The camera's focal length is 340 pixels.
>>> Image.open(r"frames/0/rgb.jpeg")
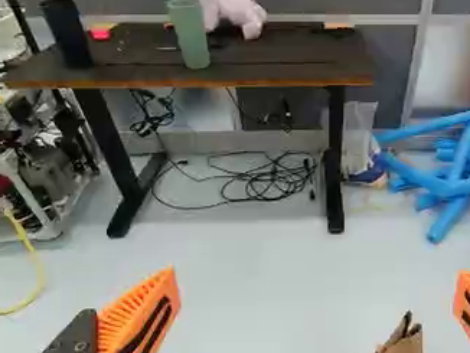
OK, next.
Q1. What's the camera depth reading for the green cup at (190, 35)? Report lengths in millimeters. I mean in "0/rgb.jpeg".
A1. 1026 mm.

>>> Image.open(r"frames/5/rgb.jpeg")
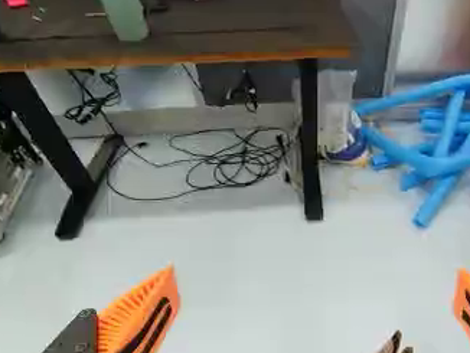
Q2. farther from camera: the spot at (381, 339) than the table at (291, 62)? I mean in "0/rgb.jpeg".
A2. No.

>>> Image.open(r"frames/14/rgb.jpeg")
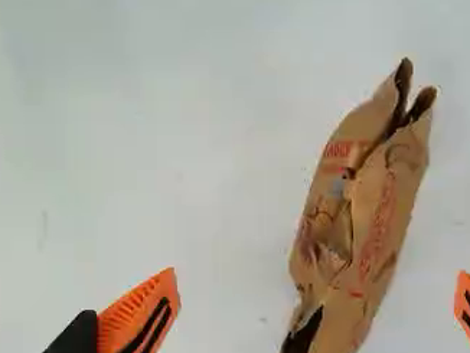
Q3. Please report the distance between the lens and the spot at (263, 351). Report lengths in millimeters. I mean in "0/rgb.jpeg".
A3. 993 mm.

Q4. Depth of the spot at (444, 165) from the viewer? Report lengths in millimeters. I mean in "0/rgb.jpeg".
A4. 1570 mm.

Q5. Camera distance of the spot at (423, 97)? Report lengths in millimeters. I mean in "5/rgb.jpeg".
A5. 1426 mm.

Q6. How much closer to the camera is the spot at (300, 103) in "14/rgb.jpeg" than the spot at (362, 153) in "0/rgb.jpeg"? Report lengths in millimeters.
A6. 812 mm.

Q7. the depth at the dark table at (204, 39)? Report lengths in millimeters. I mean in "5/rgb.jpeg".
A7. 904 mm.

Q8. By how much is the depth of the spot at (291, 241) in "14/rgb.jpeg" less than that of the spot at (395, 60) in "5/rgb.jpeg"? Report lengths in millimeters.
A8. 782 mm.

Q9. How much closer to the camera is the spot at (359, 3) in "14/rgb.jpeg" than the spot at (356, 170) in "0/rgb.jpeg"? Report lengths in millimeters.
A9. 851 mm.

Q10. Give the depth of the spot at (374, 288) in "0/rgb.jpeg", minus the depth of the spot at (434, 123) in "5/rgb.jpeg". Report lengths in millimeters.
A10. -280 mm.

